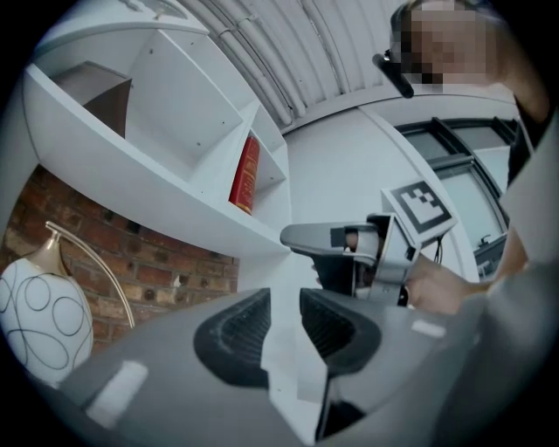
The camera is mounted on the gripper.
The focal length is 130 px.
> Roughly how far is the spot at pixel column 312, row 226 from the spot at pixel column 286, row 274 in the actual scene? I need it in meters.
roughly 0.313 meters
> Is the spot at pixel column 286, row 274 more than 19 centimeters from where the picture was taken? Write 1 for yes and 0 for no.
1
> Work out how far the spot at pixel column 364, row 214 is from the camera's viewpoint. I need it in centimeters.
roughly 66.3 centimeters
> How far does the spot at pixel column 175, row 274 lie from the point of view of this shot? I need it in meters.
roughly 0.333 meters
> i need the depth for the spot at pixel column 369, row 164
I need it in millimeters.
roughly 765 millimeters
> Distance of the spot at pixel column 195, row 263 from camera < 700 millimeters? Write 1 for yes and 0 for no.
1
